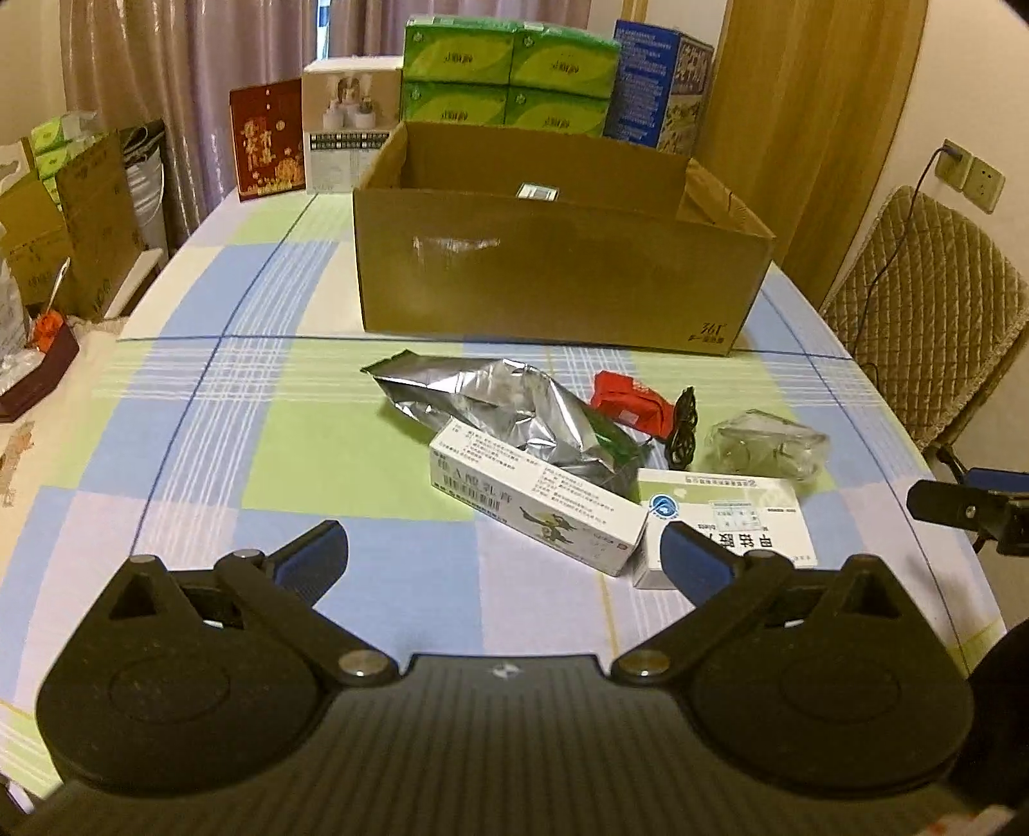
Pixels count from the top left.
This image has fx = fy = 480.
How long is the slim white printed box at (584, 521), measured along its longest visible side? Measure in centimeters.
12.6 cm
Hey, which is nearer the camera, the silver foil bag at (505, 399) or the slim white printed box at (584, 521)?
the slim white printed box
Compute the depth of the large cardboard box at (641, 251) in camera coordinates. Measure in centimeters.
34.3 cm
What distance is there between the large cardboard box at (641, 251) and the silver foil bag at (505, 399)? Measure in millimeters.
159 mm
